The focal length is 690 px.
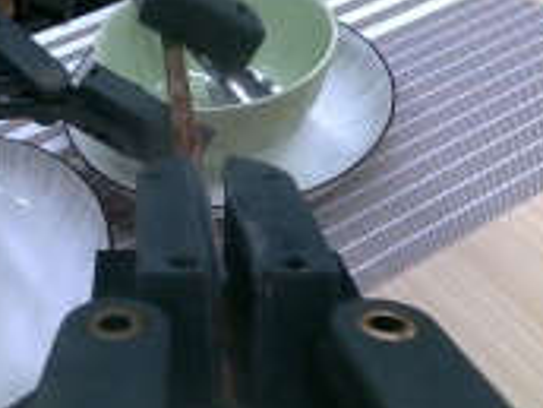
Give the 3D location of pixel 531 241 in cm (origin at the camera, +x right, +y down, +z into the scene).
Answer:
(12.0, 1.7, 35.2)

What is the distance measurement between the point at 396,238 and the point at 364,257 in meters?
0.020

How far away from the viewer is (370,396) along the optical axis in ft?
0.212

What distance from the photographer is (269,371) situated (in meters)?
0.080

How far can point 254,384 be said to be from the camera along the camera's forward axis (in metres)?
0.082

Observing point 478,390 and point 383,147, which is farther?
point 383,147

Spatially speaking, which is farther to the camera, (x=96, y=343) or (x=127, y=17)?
(x=127, y=17)

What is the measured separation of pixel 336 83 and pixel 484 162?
9.2cm

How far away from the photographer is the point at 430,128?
40.6 centimetres

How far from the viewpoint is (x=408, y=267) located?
1.112 feet

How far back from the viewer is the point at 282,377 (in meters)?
0.081

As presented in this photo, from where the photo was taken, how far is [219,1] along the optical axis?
0.216m

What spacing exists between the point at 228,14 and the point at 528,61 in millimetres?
288

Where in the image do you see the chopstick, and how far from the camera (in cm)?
[178, 102], 19.6 cm

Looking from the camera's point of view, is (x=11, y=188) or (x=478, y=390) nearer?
(x=478, y=390)

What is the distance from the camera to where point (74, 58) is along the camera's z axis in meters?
0.457

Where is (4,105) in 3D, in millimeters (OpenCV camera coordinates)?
(-75, -27, 182)

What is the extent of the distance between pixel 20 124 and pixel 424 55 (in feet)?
0.852
